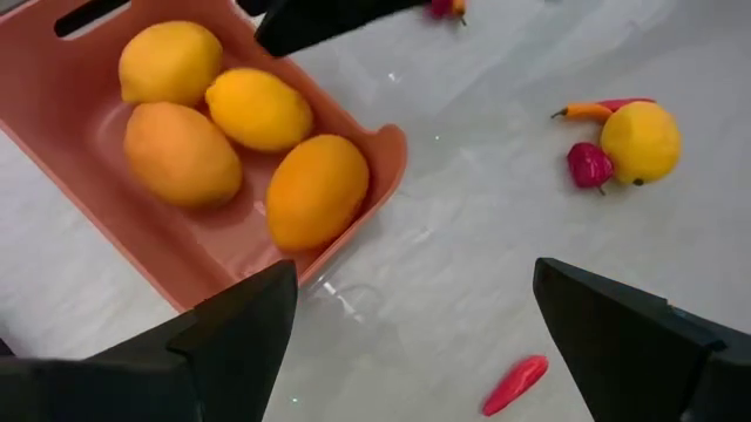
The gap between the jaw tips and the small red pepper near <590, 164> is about 25 cm.
